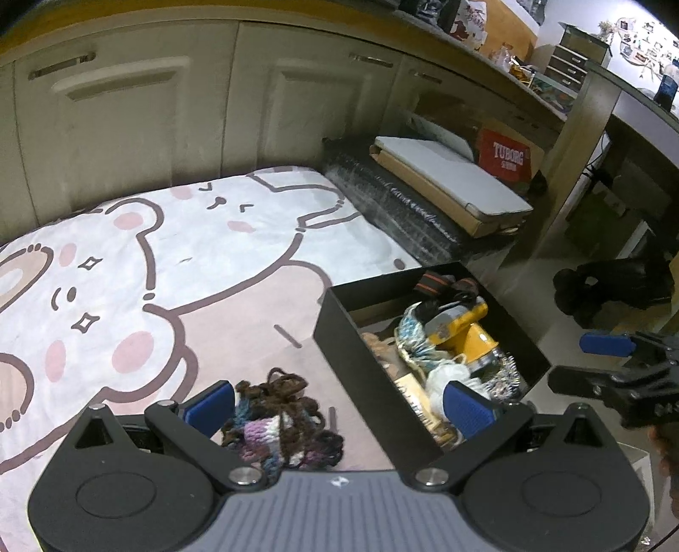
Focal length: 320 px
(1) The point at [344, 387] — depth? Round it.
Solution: 29 centimetres.
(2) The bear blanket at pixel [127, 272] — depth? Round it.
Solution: 32 centimetres.
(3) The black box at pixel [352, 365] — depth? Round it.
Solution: 27 centimetres.
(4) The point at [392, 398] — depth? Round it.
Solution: 23 centimetres.
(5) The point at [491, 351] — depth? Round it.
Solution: 29 centimetres.
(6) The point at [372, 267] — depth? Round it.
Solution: 43 centimetres.
